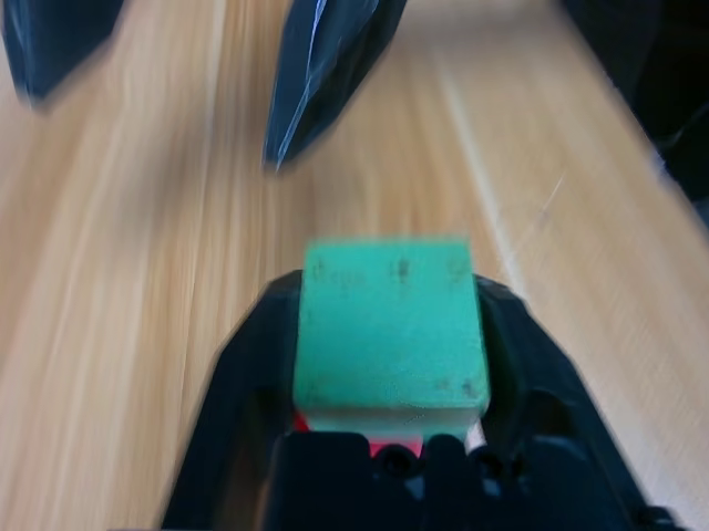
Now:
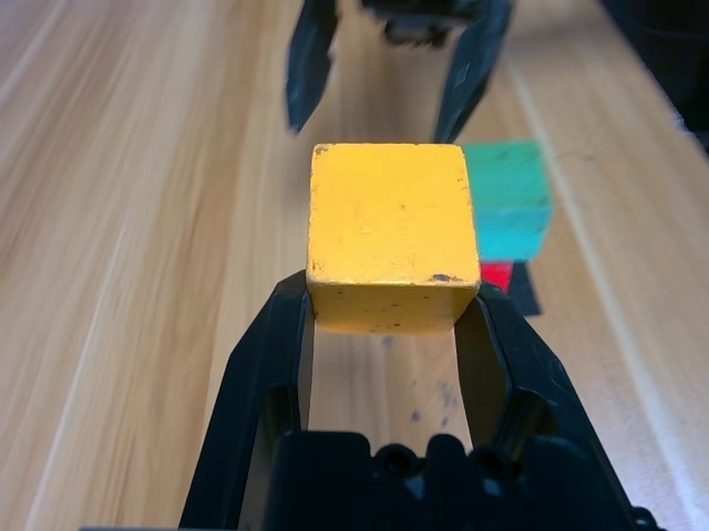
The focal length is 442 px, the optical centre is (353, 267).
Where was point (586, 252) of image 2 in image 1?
hidden
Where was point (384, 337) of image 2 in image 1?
hidden
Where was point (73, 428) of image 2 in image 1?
out of view
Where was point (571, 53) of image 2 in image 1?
[520, 65]
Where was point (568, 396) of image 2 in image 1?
on the gripper
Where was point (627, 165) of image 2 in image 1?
[596, 229]
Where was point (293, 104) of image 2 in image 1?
moved
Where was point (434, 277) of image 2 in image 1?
moved
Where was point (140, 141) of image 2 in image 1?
out of view
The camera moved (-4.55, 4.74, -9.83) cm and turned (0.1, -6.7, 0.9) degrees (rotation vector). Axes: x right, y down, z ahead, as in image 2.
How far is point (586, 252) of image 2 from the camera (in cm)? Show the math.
Same point in image 1: hidden, so can't triangulate
Estimated depth: about 25.7 cm
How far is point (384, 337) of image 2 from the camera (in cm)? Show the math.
Same point in image 1: hidden, so can't triangulate
Estimated depth: about 25.2 cm
